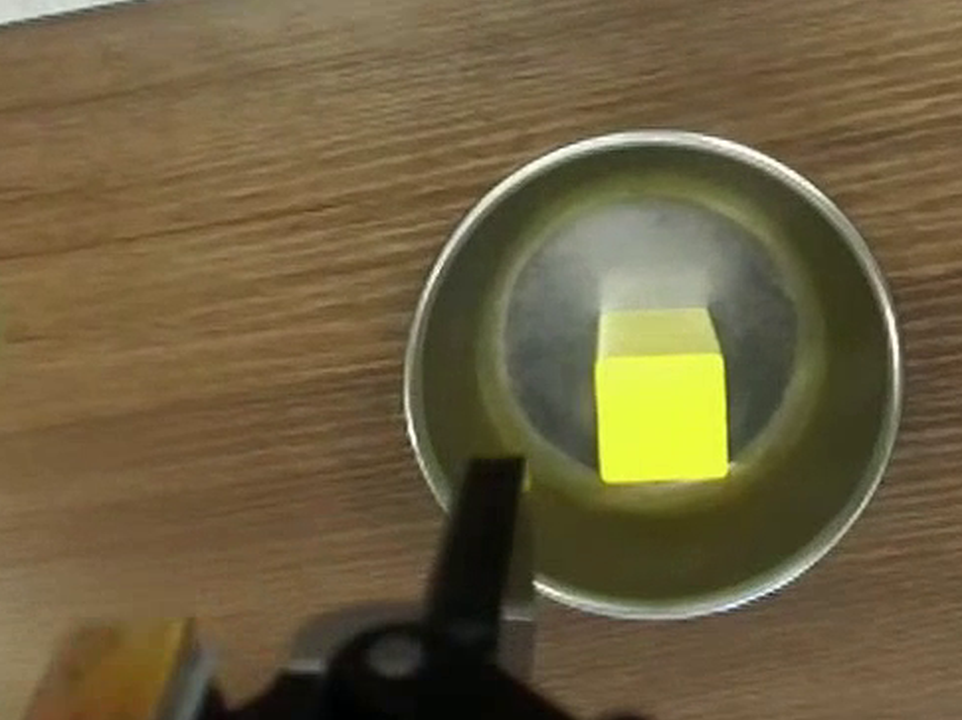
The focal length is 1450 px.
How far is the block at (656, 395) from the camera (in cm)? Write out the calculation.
Physical size ≈ 2.9 cm
Opposite edges: (597, 398), (725, 393)
Apparent size = √((725 − 597)² + (398 − 393)²) = 128 px
Depth = focal length × physical size ÷ apparent size = 1450 × 2.9 ÷ 128 = 32.9 cm
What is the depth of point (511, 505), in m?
0.141
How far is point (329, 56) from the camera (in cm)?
37.8
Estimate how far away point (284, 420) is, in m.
0.399
